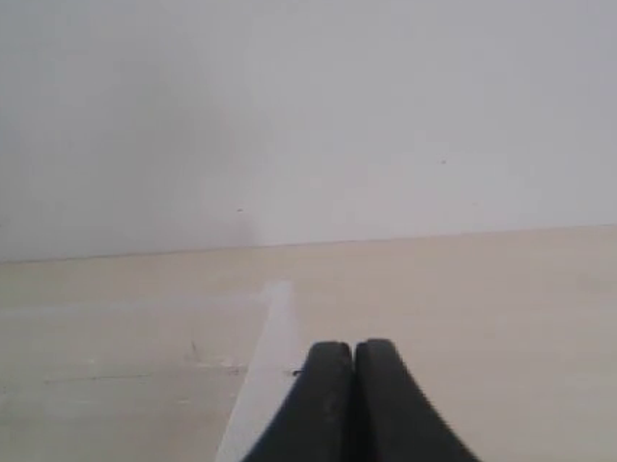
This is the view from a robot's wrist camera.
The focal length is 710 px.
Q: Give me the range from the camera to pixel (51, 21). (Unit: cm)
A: 64.6 centimetres
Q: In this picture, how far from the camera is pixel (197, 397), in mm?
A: 509 millimetres
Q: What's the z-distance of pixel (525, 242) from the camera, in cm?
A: 69.4 centimetres
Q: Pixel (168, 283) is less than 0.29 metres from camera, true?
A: No
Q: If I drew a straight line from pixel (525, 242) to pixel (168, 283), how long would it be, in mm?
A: 345 millimetres
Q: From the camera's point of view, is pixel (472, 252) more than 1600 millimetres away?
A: No
